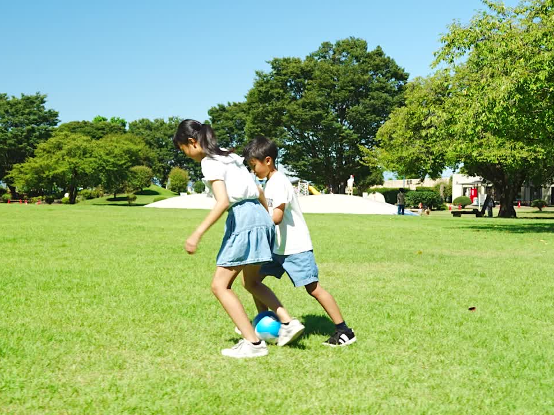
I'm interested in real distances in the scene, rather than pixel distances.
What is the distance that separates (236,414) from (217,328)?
2072mm

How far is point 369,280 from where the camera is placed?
338 inches

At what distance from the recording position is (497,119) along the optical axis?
17.7 m

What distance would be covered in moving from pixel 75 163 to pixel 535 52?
46.4m

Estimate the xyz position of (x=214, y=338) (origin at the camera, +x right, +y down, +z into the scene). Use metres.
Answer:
(-0.51, 1.07, 5.14)

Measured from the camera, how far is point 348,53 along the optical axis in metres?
60.0

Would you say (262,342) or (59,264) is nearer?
(262,342)

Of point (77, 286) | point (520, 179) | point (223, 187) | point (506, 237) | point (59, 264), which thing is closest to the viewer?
point (223, 187)

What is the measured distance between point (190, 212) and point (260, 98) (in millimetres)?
27051

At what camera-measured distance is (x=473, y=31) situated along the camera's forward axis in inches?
758

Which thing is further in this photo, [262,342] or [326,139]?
[326,139]

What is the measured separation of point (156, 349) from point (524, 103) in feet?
49.1

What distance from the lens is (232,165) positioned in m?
4.58

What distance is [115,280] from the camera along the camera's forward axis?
812 centimetres

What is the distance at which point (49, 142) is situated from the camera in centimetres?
5943

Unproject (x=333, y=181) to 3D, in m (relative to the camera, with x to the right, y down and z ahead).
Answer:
(5.37, -2.52, 60.67)

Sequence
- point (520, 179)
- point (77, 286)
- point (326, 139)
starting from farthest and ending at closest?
1. point (326, 139)
2. point (520, 179)
3. point (77, 286)

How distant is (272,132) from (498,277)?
51367 millimetres

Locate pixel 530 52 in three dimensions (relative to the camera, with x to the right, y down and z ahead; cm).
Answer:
(668, -409, 1695)

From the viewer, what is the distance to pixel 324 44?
6069 cm

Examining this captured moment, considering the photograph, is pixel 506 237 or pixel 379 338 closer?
pixel 379 338

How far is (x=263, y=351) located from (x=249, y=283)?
0.59 meters

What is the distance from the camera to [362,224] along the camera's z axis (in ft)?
76.6
